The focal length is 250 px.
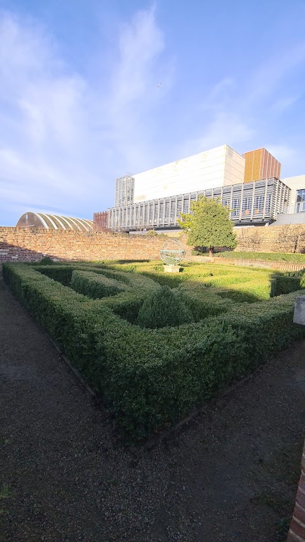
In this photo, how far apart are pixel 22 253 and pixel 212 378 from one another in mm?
11764

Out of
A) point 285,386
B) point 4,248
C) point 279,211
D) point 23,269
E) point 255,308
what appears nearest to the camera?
point 285,386

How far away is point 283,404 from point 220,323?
1.14 meters

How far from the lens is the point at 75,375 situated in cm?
344

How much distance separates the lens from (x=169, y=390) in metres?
2.16

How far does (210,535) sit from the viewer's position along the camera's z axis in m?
1.59

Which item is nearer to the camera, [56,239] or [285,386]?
[285,386]

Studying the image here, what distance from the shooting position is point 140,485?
190 cm

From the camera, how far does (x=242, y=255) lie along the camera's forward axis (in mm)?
19797

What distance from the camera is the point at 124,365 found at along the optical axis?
2141mm

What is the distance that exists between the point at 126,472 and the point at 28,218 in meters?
46.9

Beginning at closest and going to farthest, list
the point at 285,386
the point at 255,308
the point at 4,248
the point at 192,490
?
the point at 192,490 < the point at 285,386 < the point at 255,308 < the point at 4,248

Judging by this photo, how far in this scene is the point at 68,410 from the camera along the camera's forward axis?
274 centimetres

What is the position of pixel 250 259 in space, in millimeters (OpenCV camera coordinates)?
(7086, -826, 18047)

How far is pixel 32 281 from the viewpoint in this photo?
19.4 ft

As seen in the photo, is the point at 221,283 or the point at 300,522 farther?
the point at 221,283

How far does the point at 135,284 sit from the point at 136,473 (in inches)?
168

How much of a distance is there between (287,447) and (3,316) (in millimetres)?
5947

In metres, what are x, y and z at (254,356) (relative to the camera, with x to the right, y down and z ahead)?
(1.36, 1.14, 3.32)

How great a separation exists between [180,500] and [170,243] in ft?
55.5

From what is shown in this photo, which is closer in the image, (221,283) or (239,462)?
(239,462)

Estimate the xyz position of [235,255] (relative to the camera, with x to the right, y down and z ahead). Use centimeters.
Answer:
(667, -123, 2012)

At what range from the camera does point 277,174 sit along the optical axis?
145 feet
